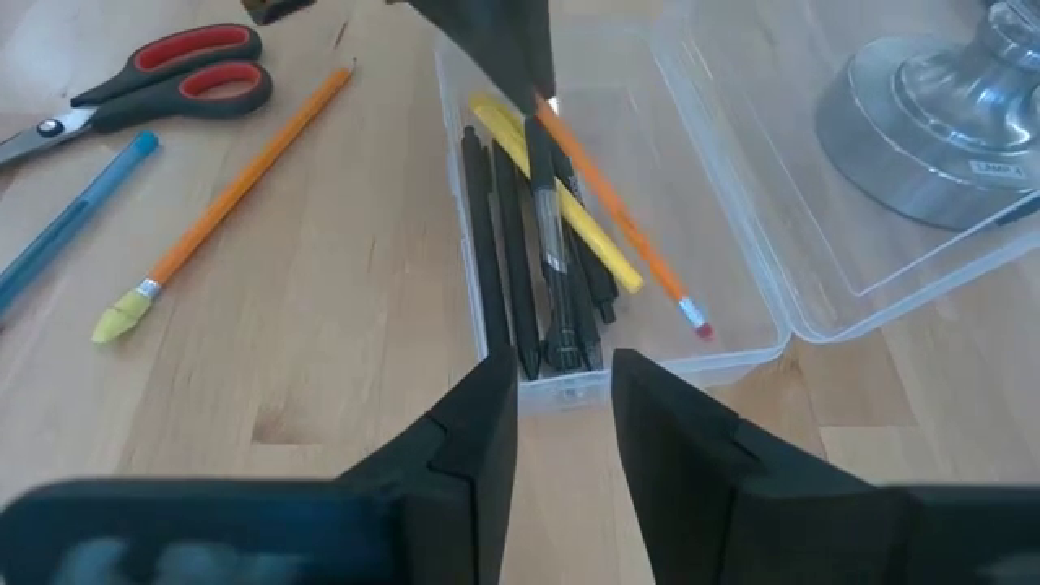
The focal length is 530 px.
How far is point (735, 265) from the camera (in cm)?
26.9
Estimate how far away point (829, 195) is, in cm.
30.0
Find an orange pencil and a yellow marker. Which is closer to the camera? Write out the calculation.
Orange pencil: pixel (121, 317), depth ~ 21.6 cm
Yellow marker: pixel (493, 112), depth ~ 27.8 cm
Depths: 21.6 < 27.8
Closer: orange pencil
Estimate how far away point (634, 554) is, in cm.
19.6
